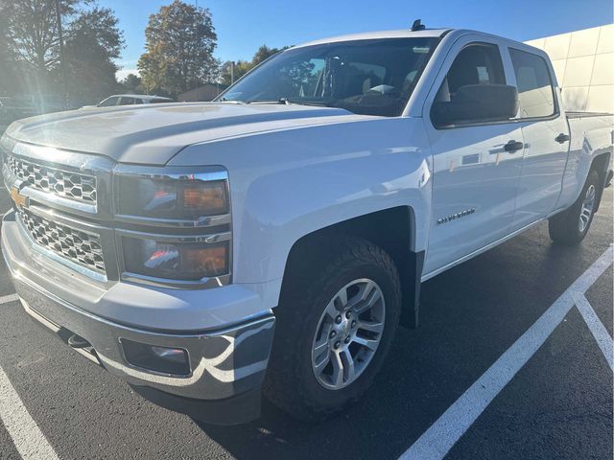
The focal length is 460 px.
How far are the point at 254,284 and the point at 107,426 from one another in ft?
4.08

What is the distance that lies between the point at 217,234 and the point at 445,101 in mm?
1822

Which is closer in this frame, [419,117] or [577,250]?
[419,117]

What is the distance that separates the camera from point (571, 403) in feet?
8.36

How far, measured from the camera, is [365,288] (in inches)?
91.7

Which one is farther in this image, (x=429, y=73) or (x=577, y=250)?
(x=577, y=250)

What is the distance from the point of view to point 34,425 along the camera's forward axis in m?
2.26

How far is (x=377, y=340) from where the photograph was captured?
249 cm

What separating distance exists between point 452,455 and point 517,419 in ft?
1.63

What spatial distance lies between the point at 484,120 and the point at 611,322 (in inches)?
78.0

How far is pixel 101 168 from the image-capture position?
1.69m

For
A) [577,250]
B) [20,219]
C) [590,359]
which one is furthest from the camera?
[577,250]

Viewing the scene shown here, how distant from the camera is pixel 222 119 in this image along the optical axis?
6.96 feet

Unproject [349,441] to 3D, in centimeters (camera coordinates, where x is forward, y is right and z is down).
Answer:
(223, 21, 104)

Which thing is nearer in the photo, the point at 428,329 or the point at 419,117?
the point at 419,117

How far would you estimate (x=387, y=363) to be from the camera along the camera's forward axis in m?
2.90

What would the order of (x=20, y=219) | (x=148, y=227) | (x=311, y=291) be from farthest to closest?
1. (x=20, y=219)
2. (x=311, y=291)
3. (x=148, y=227)

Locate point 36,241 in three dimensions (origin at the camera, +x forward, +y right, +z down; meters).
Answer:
(2.21, -1.31, 0.05)

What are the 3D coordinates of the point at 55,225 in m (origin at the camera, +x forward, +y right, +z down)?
(2.01, -1.11, -0.02)

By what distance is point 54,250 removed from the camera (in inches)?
81.9

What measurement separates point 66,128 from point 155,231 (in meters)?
0.85

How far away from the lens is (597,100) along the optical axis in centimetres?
2178

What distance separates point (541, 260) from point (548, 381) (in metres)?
2.54
